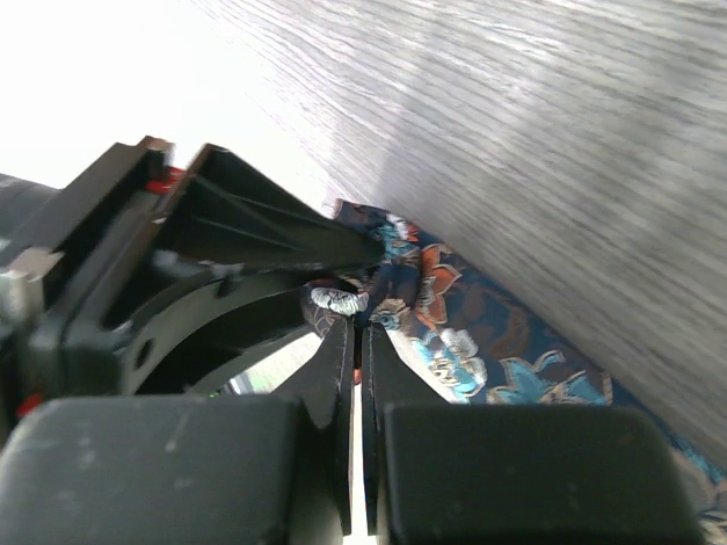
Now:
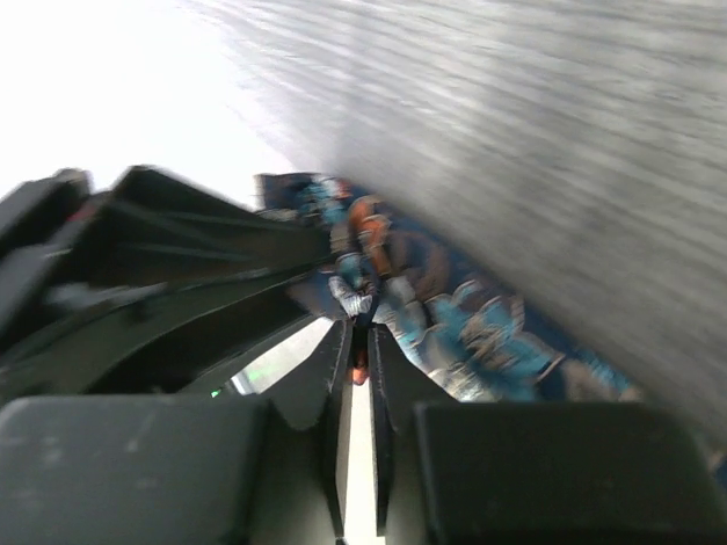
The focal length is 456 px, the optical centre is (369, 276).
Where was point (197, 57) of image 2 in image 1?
[252, 69]
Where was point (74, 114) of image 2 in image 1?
[101, 99]
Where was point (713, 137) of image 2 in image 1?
out of view
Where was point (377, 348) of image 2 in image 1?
on the gripper
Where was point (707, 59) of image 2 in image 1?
out of view
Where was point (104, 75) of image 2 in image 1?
[137, 66]
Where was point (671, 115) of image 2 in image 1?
out of view
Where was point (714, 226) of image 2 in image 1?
out of view
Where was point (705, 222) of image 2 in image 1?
out of view
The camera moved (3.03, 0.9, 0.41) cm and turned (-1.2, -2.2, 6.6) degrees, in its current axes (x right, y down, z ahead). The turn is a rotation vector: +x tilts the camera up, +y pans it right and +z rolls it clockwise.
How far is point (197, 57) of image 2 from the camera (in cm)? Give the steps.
Match in image 1: (252, 69)
Lens distortion: small
Without the rotation = (252, 69) rotated by (1.2, 2.2, -6.6) degrees = (246, 73)
Parallax in x = 246 - 197 = 49 px
Pixels from centre = 246 - 369 = -123 px
Depth = (focal length * move right - pixels from centre * move ahead) / parallax = (456 * 3.03 - (-123) * 0.41) / 49 = (1381.68 - (-50.43)) / 49 = 1432.11 / 49 = 29.2 cm
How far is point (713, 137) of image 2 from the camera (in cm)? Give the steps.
Match in image 1: out of view, so can't triangulate
Depth by eye ≈ 7.8 cm
